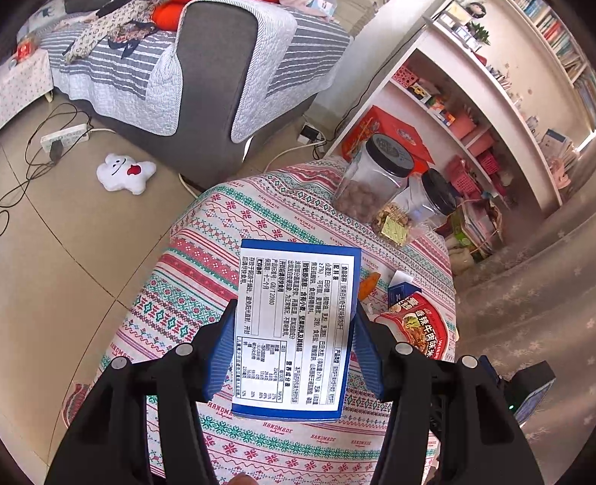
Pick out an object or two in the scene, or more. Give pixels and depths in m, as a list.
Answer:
- blue box (297, 329): 0.103 m

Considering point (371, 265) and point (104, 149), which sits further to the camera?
point (104, 149)

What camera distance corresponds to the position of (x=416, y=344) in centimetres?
25.4

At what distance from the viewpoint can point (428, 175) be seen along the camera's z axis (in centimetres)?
35.4

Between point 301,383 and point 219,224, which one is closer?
point 301,383

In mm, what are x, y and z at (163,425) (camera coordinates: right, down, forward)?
(-36, 48, 40)

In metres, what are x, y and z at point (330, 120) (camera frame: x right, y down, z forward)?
(0.168, -0.614, 1.061)

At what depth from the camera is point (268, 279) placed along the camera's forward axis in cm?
10.6

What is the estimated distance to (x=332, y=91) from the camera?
975mm

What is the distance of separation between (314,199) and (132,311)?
0.358 metres

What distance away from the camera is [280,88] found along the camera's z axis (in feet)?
1.585

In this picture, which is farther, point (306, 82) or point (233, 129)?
point (306, 82)

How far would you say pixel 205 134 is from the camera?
1.471ft

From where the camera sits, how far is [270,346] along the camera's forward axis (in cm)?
10.1

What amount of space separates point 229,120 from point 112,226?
39.9 centimetres

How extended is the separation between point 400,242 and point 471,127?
0.834 meters

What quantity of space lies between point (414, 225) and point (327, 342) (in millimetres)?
384

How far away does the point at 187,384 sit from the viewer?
6.0 centimetres
